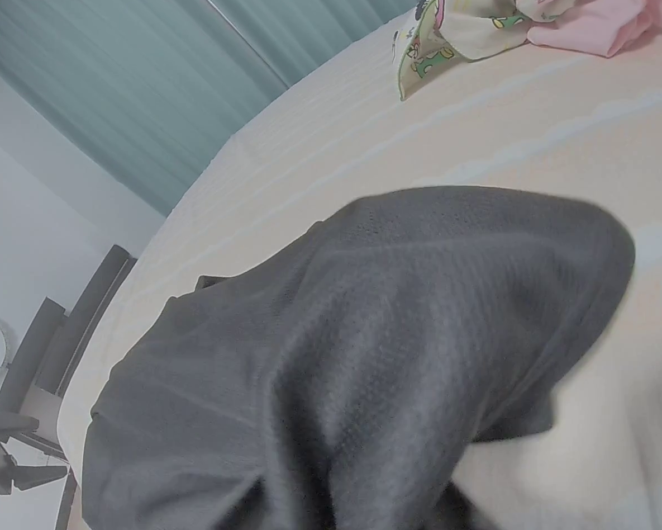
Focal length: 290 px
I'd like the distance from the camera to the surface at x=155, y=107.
161 centimetres
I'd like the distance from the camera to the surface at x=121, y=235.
202 centimetres
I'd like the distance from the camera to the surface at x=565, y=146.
11 centimetres
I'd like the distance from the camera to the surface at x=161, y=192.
216 centimetres
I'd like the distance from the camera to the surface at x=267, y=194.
32 centimetres
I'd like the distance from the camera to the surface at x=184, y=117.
166 centimetres
